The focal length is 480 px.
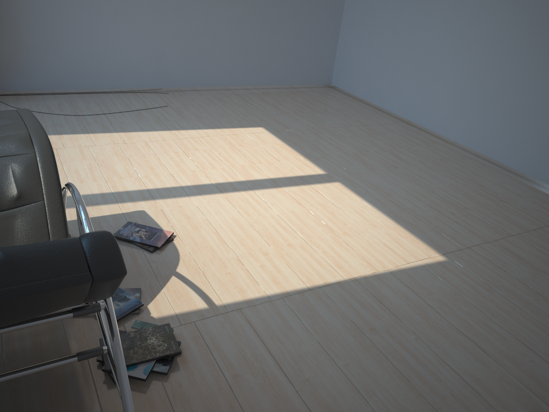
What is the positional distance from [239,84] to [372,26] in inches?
73.6

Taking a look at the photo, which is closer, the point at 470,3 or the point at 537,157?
the point at 537,157

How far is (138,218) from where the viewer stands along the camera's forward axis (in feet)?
10.2

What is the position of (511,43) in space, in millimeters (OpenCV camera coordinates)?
(2247, -1545, 4513)

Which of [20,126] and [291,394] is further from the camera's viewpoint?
[20,126]

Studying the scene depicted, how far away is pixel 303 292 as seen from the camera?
2.62 meters

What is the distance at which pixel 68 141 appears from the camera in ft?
13.5

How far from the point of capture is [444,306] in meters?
2.66

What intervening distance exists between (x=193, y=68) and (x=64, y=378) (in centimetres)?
462

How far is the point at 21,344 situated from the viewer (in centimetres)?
208

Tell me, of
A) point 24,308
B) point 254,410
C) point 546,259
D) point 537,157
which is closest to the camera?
point 24,308

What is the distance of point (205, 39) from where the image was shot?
579 cm

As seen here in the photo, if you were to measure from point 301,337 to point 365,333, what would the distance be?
0.34 meters

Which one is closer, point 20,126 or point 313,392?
point 313,392

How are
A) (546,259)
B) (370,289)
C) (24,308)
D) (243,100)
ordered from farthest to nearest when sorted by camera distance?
(243,100) > (546,259) > (370,289) > (24,308)

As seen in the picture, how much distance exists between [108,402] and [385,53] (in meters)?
5.30

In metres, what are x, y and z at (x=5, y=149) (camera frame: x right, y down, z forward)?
(-1.26, -0.27, 2.23)

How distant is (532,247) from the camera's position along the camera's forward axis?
338 centimetres

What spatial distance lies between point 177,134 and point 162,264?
2.14 meters

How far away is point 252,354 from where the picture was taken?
217 cm

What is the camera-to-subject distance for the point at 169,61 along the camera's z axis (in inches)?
224

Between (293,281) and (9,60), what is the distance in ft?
13.3

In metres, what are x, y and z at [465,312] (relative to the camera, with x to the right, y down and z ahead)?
(1.05, 0.59, 2.63)
